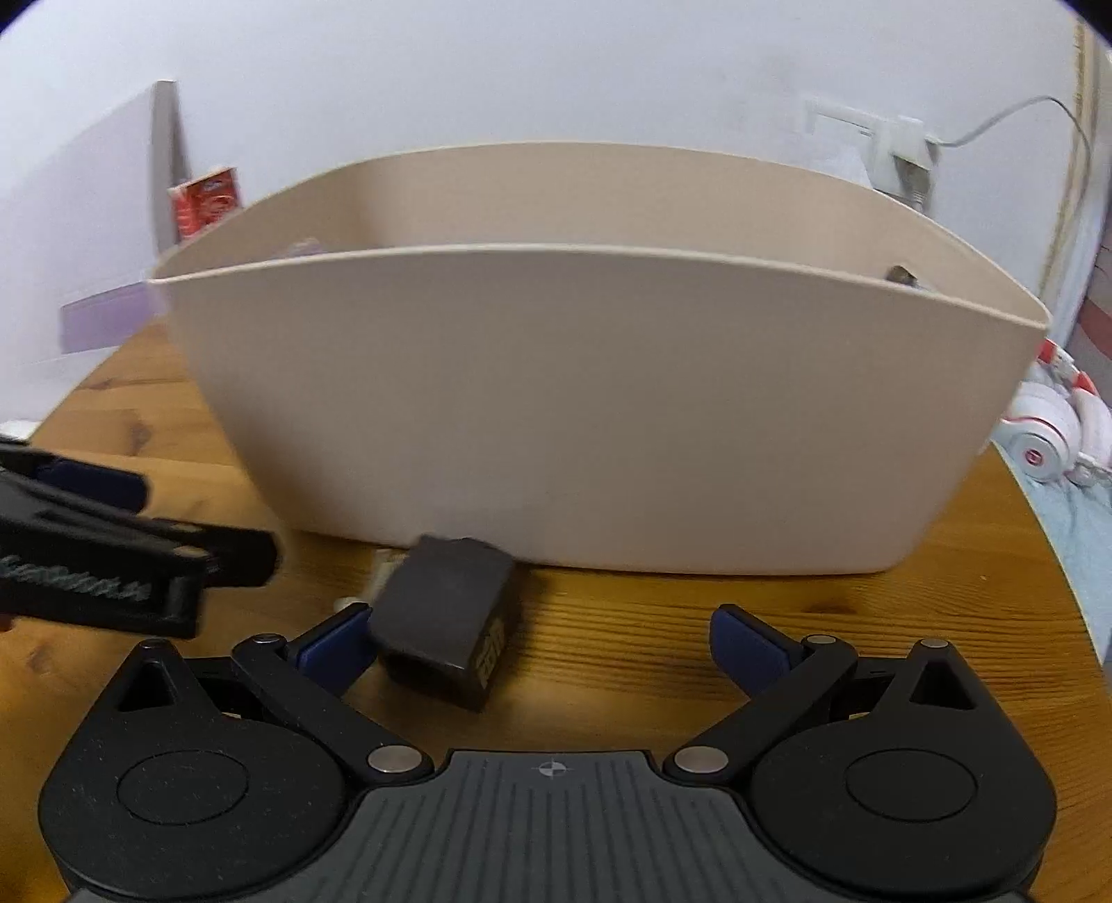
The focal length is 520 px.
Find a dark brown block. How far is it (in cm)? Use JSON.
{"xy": [445, 612], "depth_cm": 13.3}
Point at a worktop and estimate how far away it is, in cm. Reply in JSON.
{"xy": [626, 640], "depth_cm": 16.0}
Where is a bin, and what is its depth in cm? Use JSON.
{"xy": [591, 417], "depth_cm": 11.6}
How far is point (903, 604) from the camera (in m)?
0.162
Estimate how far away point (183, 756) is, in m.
0.047
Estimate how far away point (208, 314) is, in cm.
10.8
